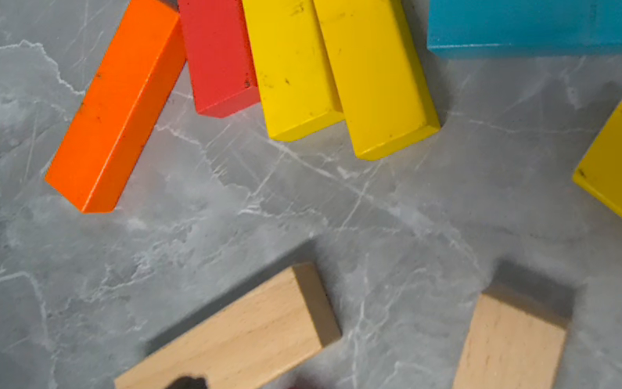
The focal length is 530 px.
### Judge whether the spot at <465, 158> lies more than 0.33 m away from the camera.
No.

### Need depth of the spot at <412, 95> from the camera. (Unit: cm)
Approximately 17.9 cm.

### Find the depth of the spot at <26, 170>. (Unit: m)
Approximately 0.301 m.

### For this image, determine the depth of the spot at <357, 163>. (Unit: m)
Approximately 0.205 m.

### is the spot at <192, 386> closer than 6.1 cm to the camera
No.

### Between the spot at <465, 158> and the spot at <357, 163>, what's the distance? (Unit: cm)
Approximately 4.3 cm.

